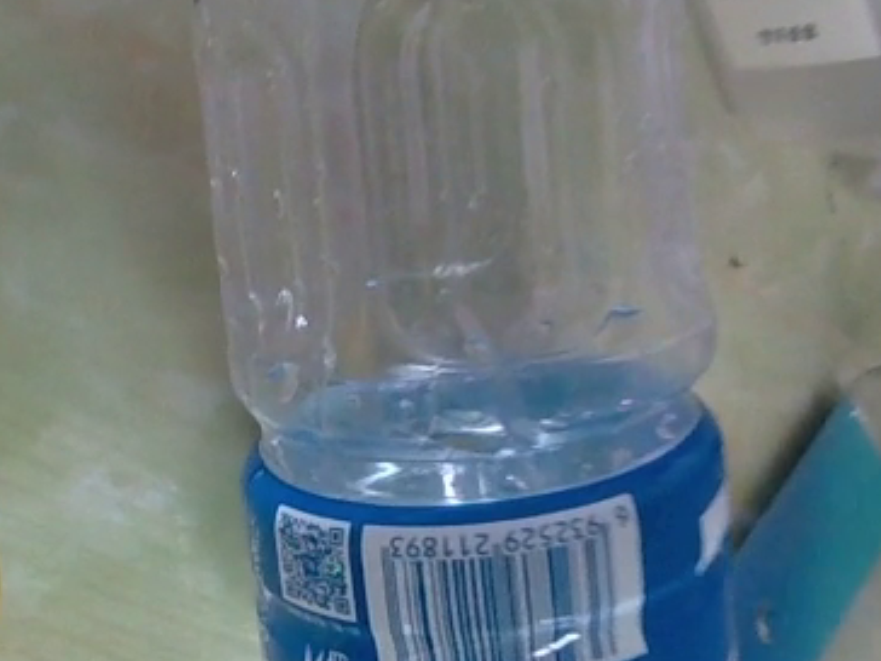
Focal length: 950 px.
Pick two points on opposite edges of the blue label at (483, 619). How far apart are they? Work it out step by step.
Physical size ≈ 5.7 cm
Edges: (264, 640), (729, 596)
Size in pixels = √((729 − 264)² + (640 − 596)²) = 467 px
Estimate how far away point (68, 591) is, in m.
0.137
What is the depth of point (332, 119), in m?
0.102
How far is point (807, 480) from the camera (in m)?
0.191
